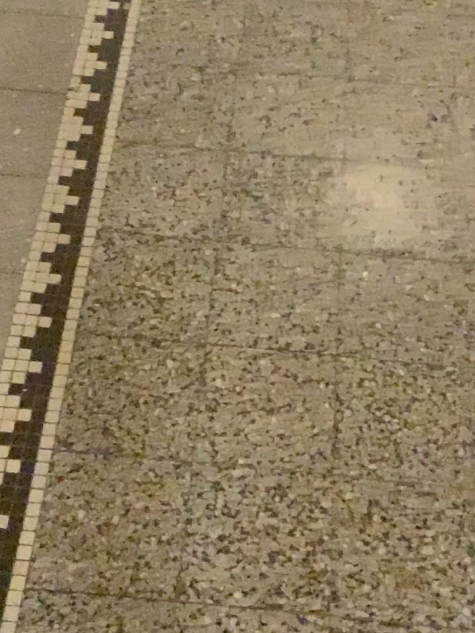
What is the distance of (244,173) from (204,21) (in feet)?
1.30

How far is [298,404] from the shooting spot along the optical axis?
153 cm

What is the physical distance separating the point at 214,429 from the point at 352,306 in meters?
0.31

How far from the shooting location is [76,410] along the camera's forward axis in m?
1.52

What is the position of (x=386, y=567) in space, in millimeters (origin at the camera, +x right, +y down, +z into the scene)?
(200, 337, 1398)

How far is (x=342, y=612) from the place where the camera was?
1.36 metres

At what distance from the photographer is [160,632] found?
1337mm

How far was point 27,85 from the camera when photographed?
188 cm

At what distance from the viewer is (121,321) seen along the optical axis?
1605 mm

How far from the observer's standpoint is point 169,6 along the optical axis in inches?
79.7

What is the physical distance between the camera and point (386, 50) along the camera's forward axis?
1.98 meters

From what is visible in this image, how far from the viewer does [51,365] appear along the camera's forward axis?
1558 millimetres

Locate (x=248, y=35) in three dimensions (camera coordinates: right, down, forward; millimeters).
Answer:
(22, -534, 1983)

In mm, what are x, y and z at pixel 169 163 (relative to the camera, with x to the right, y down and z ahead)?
(-116, -263, 1794)
